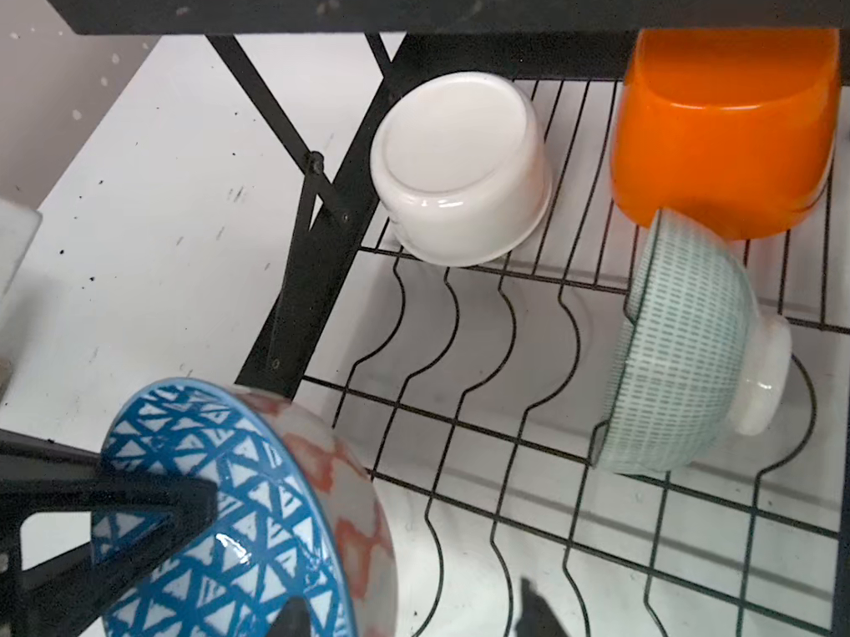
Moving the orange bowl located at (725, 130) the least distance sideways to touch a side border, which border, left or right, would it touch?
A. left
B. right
B. right
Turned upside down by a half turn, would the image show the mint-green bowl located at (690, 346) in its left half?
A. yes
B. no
A. yes
